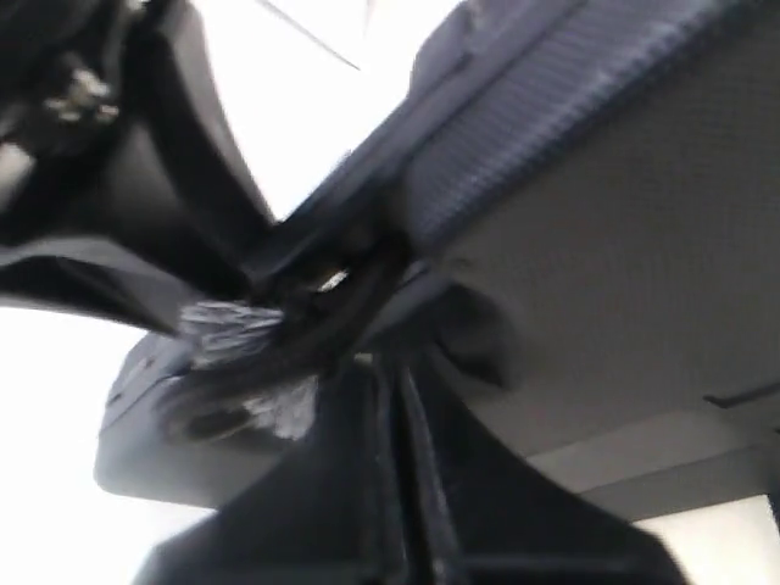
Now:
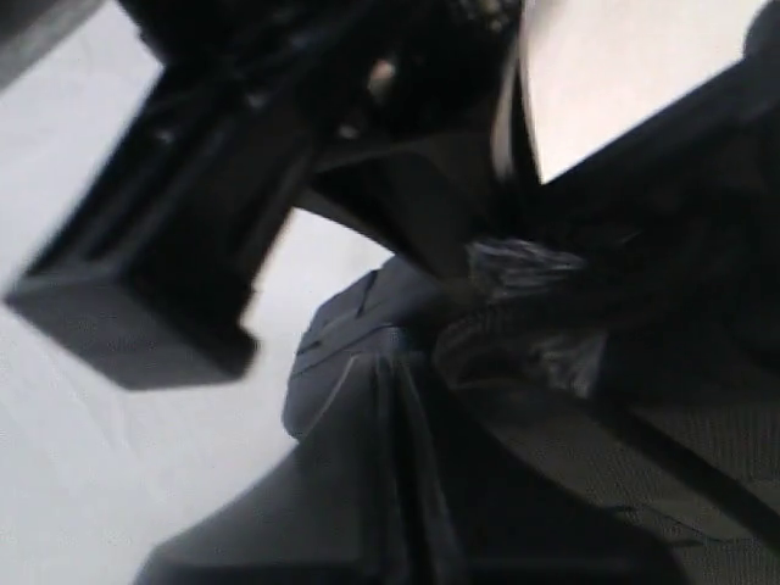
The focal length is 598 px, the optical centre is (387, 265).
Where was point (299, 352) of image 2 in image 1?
[107, 405]
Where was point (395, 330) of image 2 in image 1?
[176, 379]
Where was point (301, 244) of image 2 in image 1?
hidden
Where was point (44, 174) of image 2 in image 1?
out of view
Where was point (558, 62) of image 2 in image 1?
[392, 54]
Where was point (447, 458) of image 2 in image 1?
on the gripper
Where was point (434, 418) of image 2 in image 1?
on the gripper
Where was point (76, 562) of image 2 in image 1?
out of view
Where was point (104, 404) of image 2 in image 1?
out of view
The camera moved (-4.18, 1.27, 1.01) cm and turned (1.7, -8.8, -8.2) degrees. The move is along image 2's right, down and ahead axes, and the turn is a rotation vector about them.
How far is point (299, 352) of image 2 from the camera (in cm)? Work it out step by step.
In image 1: (107, 405)
Lens distortion: small
Corrected for the turn = (107, 405) rotated by (-1.7, 8.8, 8.2) degrees = (194, 382)
Shift in x = 194 - 299 = -105 px
Pixels from centre = 194 - 387 = -193 px
Depth = (focal length * move right - pixels from centre * move ahead) / shift = (598 * (-4.18) - (-193) * 1.01) / (-105) = (-2499.64 - (-194.93)) / (-105) = -2304.71 / (-105) = 21.9 cm
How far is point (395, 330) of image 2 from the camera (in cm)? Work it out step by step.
In image 1: (176, 379)
Lens distortion: small
Corrected for the turn = (176, 379) rotated by (-1.7, 8.8, 8.2) degrees = (259, 368)
Shift in x = 259 - 395 = -136 px
Pixels from centre = 259 - 387 = -128 px
Depth = (focal length * move right - pixels from centre * move ahead) / shift = (598 * (-4.18) - (-128) * 1.01) / (-136) = (-2499.64 - (-129.28)) / (-136) = -2370.36 / (-136) = 17.4 cm
